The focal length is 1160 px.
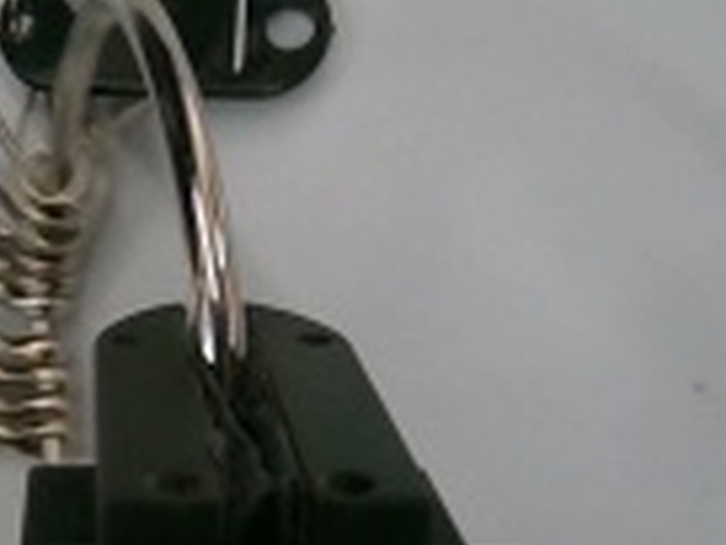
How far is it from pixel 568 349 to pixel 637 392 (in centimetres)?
1.0

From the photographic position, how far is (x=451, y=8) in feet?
0.548

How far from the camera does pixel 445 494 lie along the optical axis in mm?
164

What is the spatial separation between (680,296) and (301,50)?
6.0 centimetres

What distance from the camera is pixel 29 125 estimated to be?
0.584ft

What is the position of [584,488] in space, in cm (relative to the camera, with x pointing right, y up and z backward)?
(2.8, -2.9, -16.2)

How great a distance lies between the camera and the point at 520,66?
16.5 centimetres

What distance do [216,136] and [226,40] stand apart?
0.046 feet

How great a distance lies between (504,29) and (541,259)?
0.031 m

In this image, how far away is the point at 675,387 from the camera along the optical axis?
0.161m

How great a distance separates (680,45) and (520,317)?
0.131 ft

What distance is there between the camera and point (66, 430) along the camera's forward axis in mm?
175

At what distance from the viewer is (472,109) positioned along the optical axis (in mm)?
166

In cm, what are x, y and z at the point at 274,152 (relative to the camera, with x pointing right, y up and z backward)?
(-1.3, 1.7, -17.0)

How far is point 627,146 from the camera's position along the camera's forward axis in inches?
6.41

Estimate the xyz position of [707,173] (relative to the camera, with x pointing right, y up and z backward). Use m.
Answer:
(0.042, 0.012, -0.161)

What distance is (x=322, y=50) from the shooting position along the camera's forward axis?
166 millimetres

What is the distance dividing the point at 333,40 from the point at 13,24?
0.161 feet
